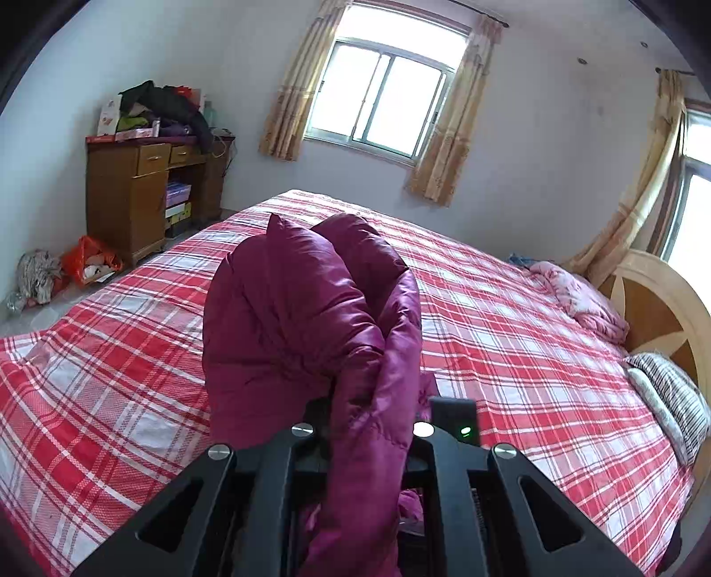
Q1. What's farther from the viewpoint: the surface at [384, 109] or the bed seen at [511, 355]? Format: JSON
A1. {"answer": "surface at [384, 109]"}

Q2. From where the camera stands, is the surface at [156, 286] or the surface at [294, 163] closer? Format: JSON
A2. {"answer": "surface at [156, 286]"}

Q3. Tell me how far it is between the surface at [542, 216] and the surface at [471, 202]. Give it in mm. Format: JSON
A3. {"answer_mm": 761}

Q4. How far away does the pink quilt sit from the point where this was shot, in mm? Format: JSON
A4. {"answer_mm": 1041}

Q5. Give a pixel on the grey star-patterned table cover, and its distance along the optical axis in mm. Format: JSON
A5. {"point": null, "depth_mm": null}

